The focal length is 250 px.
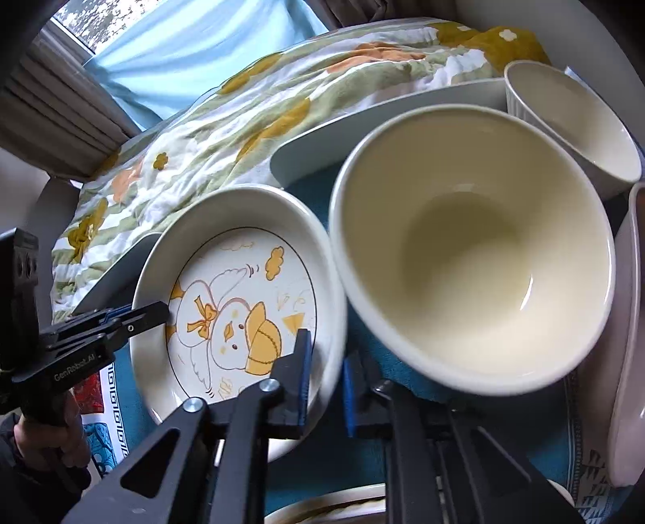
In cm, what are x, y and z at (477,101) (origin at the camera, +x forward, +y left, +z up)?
(12.3, -11.6, 13.0)

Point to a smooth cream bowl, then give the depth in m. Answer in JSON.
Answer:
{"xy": [472, 250], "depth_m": 0.113}

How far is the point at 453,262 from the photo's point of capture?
0.115 m

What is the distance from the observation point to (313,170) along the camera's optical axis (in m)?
0.164

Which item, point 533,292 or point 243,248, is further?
point 243,248

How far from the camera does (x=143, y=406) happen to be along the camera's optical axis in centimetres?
17.3

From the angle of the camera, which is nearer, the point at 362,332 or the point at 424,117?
the point at 424,117

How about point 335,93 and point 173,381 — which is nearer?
point 173,381

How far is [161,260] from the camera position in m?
0.169

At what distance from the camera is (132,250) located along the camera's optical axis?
0.180 meters

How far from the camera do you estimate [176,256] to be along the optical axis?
0.174 meters

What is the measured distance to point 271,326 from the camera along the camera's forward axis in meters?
0.138

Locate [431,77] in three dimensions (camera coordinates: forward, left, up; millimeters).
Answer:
(383, -247, 448)

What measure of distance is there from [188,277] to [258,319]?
0.255 ft

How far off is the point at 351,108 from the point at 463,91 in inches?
12.83

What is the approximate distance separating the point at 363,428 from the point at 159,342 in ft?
0.568

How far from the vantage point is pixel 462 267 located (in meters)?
0.113

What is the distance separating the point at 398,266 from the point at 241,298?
0.097m
